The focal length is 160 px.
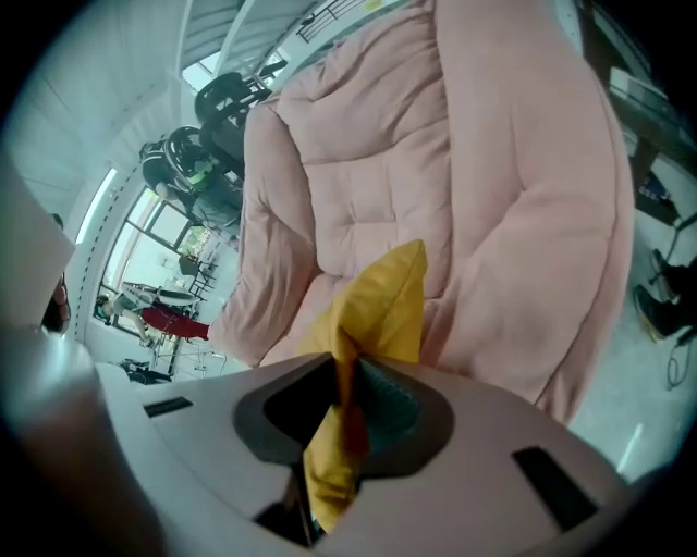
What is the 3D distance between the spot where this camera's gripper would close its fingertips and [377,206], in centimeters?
28.6

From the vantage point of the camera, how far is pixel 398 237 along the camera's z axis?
0.993 feet

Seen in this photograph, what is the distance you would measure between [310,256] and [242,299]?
0.216m

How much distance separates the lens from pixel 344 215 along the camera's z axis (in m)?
0.370

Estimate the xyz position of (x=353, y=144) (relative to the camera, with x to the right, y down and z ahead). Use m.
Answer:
(0.009, -0.251, 0.267)

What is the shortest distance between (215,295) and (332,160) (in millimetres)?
3086

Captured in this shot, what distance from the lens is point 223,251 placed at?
3.135 m

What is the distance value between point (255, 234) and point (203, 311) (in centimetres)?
325.1

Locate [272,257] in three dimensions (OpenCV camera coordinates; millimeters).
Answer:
(-194, -44, 395)

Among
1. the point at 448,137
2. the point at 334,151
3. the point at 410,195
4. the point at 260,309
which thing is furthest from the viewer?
the point at 260,309

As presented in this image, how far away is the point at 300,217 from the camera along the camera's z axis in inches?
16.20

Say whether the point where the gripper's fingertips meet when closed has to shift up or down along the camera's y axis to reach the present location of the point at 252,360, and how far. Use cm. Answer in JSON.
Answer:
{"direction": "down", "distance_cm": 18.7}

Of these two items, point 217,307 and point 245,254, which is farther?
point 217,307

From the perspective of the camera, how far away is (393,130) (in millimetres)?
209

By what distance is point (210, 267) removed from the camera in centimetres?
316.9

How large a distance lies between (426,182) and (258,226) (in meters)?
0.393

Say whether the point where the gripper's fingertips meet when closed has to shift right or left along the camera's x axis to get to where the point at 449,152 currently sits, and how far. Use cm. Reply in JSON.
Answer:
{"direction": "right", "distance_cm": 15.0}

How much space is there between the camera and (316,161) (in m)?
0.338

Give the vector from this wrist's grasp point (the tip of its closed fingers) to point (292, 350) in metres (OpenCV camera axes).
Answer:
(-0.134, 0.138, 0.270)

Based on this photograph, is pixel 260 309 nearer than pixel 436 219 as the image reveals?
No

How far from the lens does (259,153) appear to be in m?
0.328

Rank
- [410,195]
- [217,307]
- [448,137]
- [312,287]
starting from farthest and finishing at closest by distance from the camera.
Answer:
1. [217,307]
2. [312,287]
3. [410,195]
4. [448,137]

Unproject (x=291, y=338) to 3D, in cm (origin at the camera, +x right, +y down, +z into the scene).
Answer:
(-15.3, 17.1, 40.6)

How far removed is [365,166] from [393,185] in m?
0.077

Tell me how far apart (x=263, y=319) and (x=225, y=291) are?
2.419 meters

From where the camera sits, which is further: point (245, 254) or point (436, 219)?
point (245, 254)

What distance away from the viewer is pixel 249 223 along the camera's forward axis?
39.0 centimetres
